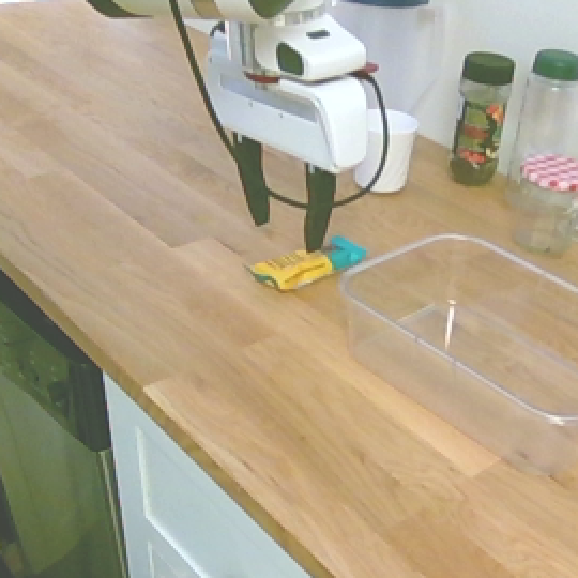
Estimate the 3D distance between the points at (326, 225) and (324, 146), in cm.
10.2
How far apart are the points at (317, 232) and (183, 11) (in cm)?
23.9
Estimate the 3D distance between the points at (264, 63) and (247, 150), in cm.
13.0
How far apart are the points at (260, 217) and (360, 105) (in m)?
0.198
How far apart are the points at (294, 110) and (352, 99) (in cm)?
6.1
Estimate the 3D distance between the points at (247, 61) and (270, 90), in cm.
4.1
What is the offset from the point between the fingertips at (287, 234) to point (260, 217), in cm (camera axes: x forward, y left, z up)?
1.7, 3.1, 2.1
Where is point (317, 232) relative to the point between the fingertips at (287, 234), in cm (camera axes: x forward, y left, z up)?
-4.3, -3.4, -0.6
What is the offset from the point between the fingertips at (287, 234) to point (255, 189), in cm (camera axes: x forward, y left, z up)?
-0.3, 3.2, 4.5
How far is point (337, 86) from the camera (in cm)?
69.9
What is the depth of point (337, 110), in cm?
70.0
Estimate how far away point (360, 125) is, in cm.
72.2
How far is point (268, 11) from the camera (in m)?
0.620
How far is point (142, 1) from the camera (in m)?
0.625
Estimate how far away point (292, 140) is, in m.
0.754
